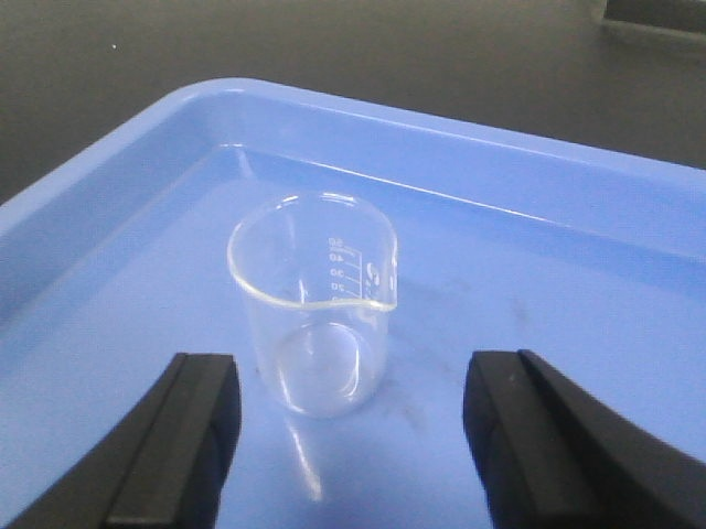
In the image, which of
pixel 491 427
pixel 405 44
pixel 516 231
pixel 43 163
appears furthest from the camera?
pixel 405 44

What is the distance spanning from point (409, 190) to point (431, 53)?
19.4 centimetres

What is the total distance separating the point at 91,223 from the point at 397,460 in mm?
164

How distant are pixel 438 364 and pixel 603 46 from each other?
33.5 centimetres

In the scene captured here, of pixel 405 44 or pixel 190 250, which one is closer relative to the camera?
pixel 190 250

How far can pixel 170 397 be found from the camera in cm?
8.9

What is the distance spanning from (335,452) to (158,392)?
10.1 centimetres

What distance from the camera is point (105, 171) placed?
0.802 ft

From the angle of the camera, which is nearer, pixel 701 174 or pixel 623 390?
pixel 623 390

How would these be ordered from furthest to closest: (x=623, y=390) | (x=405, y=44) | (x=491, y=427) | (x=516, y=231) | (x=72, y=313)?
(x=405, y=44) → (x=516, y=231) → (x=72, y=313) → (x=623, y=390) → (x=491, y=427)

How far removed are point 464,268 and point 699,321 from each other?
9.4 centimetres

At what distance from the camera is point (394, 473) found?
17.4 cm

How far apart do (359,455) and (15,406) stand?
0.12 metres

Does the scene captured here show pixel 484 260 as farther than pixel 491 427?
Yes

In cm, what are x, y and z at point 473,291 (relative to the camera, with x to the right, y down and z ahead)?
(5.1, 1.9, 23.0)

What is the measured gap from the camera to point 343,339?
21.4 cm

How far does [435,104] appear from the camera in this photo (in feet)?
1.16

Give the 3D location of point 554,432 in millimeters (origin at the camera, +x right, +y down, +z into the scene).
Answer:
(31, 29, 85)

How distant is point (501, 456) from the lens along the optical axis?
0.09 meters

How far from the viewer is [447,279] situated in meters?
0.23

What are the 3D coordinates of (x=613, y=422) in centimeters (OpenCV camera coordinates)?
(3.8, 2.6, 8.0)

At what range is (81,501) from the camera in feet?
0.22

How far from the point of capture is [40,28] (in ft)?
1.53
